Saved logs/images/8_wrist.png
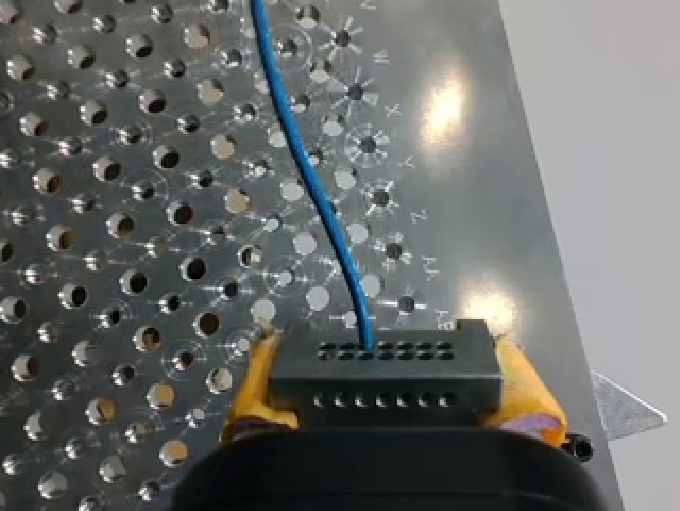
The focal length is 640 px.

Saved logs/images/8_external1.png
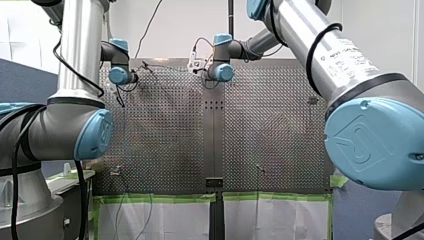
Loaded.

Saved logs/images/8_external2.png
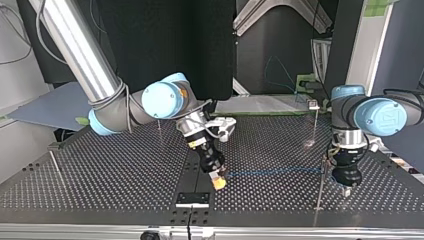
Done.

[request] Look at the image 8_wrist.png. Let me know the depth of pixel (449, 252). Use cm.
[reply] 23.4
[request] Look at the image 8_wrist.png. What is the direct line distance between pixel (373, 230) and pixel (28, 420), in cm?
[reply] 13.3
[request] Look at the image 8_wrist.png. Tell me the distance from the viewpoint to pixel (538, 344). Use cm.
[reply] 23.4
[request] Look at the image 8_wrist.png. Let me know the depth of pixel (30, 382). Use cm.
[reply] 21.9
